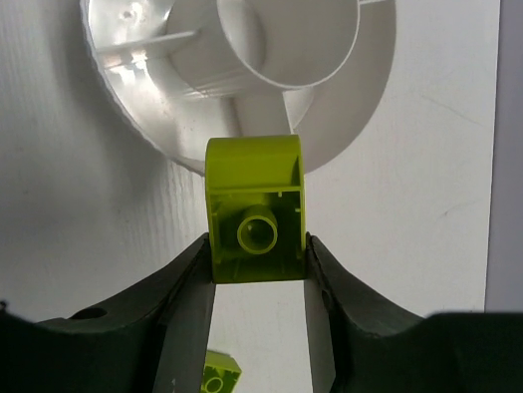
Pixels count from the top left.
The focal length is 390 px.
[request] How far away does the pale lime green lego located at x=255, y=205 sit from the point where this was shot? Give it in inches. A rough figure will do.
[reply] roughly 5 in
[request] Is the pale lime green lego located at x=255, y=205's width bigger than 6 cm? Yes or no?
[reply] no
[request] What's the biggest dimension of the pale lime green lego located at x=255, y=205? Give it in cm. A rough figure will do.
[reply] roughly 5 cm
